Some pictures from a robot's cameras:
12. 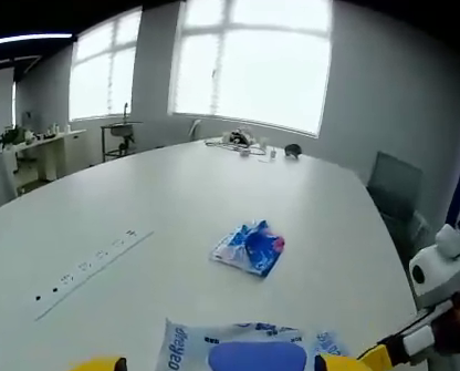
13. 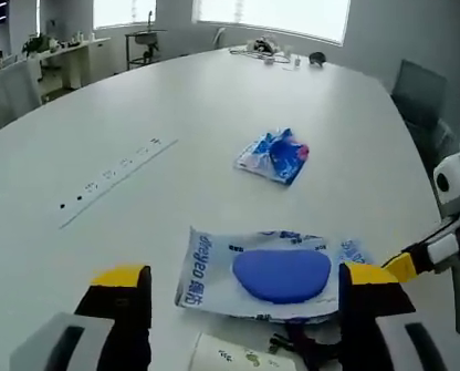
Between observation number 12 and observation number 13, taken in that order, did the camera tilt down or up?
down
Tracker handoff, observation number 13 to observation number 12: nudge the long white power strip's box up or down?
down
